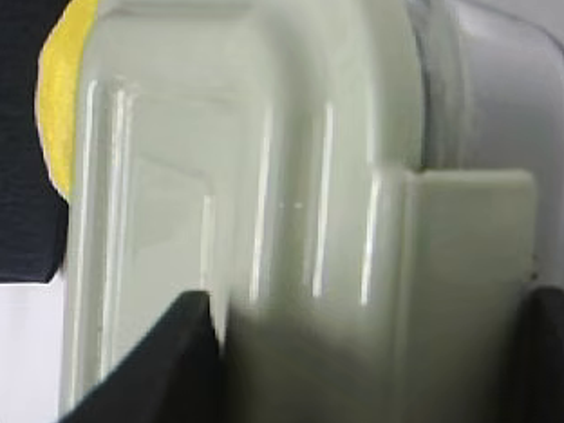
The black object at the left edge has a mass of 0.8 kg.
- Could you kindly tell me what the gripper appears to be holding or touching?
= A pale green plastic container
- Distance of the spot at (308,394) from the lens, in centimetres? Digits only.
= 10.1
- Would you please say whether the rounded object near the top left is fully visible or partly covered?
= Partly covered
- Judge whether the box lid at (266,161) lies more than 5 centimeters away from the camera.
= yes
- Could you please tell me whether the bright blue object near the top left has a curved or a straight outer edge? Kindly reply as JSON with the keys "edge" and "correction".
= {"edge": "curved", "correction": "The object near the top left is yellow, not blue."}
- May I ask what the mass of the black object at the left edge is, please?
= The black object at the left edge has a mass of 0.8 kg.
